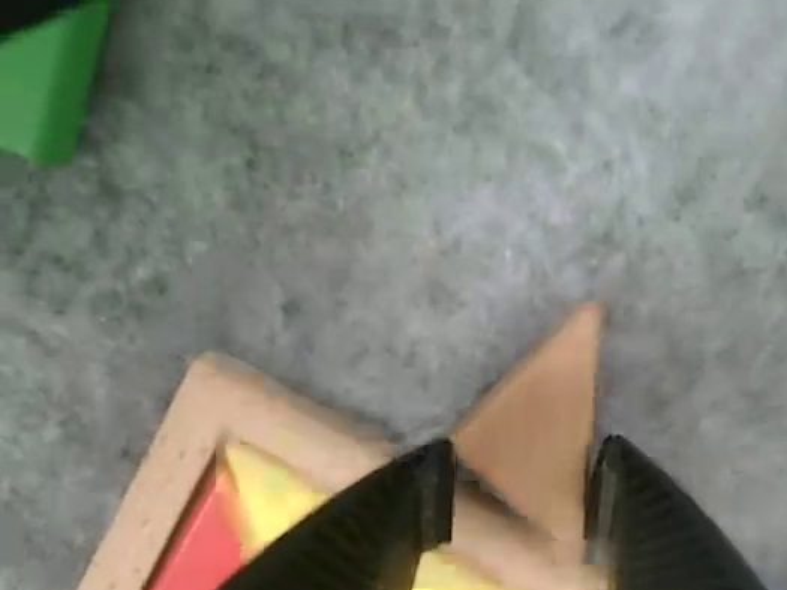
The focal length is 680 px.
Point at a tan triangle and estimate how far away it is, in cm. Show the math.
Position in the image: (525, 438)
Endpoints: (471, 410), (593, 423)
Size in the image = √((593 - 471)² + (423 - 410)²) = 123 px
Actual size ≈ 2.2 cm
Distance = focal length · actual size / size in the image = 680 · 2.2 / 123 = 12.2 cm
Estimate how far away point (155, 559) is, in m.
0.128
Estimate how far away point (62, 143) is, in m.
0.106
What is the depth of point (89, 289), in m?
0.118
